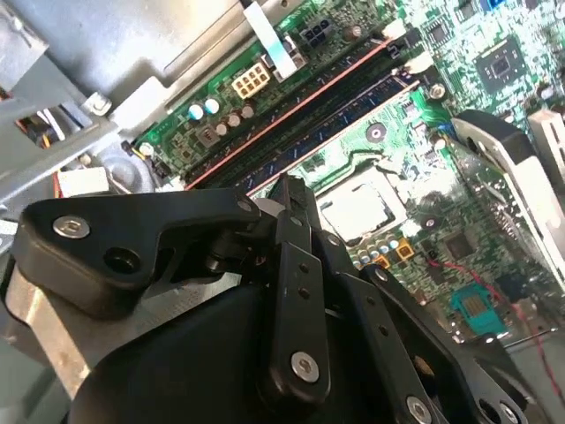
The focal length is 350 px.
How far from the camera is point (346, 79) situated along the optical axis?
0.618 feet

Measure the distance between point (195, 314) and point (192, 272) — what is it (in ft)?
0.105

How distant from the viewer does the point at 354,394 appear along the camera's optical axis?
7.0cm

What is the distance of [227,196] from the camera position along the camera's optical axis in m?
0.111

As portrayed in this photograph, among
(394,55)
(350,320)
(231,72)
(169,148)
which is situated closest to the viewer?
(350,320)

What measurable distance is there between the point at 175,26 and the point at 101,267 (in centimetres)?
17.7

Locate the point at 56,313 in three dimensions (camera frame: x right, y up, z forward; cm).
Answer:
(-4.1, -1.9, 6.3)

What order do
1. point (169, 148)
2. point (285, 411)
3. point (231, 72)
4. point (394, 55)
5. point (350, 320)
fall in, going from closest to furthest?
point (285, 411) < point (350, 320) < point (394, 55) < point (231, 72) < point (169, 148)

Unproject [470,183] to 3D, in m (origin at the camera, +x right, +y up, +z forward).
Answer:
(0.112, 0.017, 0.205)

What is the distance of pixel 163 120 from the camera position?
0.679 ft

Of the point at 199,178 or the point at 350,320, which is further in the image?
the point at 199,178

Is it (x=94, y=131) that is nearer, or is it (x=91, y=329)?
(x=91, y=329)

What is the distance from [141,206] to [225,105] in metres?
0.128

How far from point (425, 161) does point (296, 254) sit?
0.497ft

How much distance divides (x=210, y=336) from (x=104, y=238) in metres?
0.029

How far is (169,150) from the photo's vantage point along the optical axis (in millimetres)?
216

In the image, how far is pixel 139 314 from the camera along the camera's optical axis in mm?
73

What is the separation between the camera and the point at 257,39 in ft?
0.624

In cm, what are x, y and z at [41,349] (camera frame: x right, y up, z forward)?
(-5.0, -2.9, 7.2)

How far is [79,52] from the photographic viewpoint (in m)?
0.204

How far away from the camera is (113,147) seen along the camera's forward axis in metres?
0.226

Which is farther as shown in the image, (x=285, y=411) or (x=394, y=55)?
(x=394, y=55)

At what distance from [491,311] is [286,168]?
7.10 inches
